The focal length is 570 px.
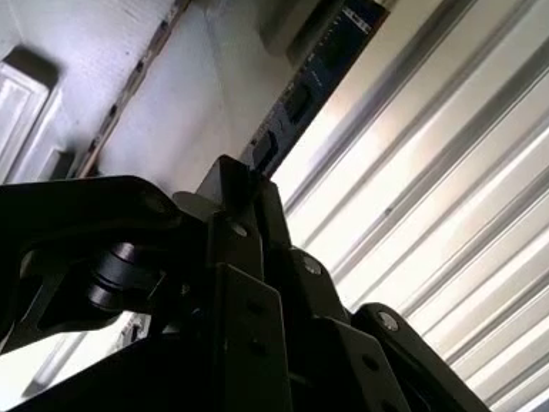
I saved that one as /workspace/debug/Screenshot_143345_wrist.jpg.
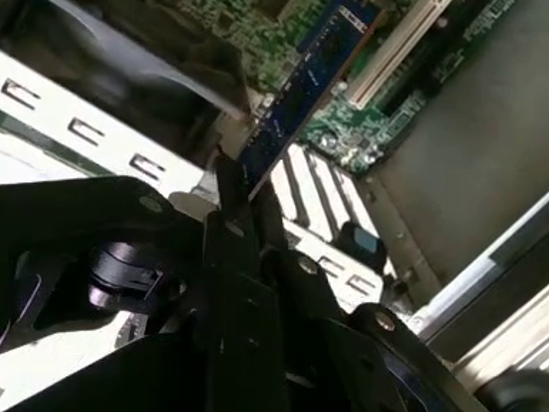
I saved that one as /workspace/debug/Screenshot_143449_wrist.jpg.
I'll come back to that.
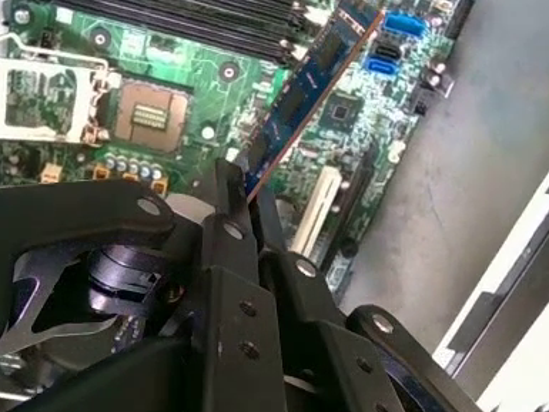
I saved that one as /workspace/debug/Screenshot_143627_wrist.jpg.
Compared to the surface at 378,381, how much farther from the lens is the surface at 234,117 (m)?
Roughly 0.252 metres
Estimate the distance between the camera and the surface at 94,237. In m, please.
Roughly 0.097 metres
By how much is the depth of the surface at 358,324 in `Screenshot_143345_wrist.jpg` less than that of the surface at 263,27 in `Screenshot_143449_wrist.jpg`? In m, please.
0.201 metres
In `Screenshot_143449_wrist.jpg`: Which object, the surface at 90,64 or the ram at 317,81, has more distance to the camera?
The surface at 90,64
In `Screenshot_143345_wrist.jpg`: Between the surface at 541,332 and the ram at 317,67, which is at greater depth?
The surface at 541,332
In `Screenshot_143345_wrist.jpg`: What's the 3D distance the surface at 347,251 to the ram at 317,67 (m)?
Roughly 0.115 metres
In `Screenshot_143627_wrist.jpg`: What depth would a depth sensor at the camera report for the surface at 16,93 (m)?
Roughly 0.317 metres
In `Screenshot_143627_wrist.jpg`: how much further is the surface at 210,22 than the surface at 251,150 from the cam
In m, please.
Roughly 0.144 metres
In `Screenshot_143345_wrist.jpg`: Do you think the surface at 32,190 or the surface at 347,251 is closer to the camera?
The surface at 32,190
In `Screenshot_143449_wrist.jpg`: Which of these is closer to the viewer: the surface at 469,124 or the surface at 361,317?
The surface at 361,317
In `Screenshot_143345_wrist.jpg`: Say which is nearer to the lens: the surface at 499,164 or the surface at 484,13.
The surface at 484,13
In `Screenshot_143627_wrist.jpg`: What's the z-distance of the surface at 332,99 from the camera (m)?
Roughly 0.343 metres
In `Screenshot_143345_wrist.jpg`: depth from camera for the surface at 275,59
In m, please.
Roughly 0.192 metres
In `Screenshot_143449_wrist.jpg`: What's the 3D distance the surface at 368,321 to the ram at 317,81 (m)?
Roughly 0.066 metres
